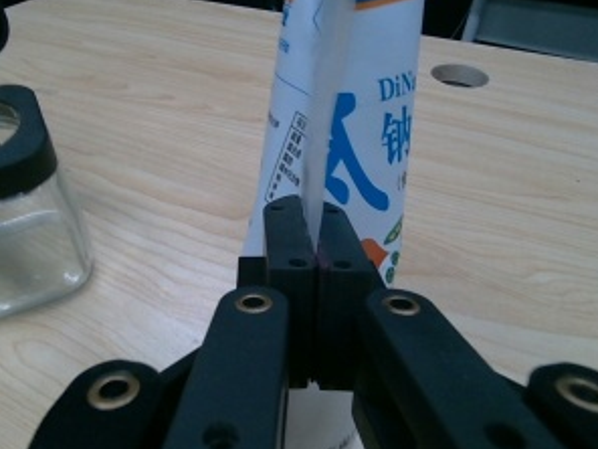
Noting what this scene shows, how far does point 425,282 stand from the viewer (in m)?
0.23

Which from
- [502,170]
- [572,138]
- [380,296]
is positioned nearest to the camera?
[380,296]

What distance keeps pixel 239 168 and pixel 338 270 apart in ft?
0.72

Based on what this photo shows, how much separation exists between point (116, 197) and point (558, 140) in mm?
308

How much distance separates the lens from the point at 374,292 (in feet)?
0.26

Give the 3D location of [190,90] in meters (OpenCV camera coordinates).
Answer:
(-0.094, -0.116, 0.372)

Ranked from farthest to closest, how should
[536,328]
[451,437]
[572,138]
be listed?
[572,138], [536,328], [451,437]

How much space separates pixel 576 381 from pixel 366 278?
0.03 metres

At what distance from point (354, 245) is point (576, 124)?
333 mm

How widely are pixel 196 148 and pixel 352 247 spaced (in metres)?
0.24

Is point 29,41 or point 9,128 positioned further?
point 29,41

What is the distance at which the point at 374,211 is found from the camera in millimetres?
131

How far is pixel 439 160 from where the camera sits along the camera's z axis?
30.5cm

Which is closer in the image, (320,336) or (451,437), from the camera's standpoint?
(451,437)

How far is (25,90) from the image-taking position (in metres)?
0.19

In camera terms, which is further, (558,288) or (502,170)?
(502,170)

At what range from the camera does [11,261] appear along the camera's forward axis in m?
0.18

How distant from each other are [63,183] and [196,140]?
0.14 metres

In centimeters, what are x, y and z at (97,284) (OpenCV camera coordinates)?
(-10.2, 3.0, 21.6)

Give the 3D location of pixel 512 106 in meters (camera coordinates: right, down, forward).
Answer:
(0.170, -0.095, 0.364)

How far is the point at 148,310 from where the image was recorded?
20.5cm

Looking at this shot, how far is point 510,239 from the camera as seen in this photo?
25.1cm

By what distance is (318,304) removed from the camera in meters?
0.08
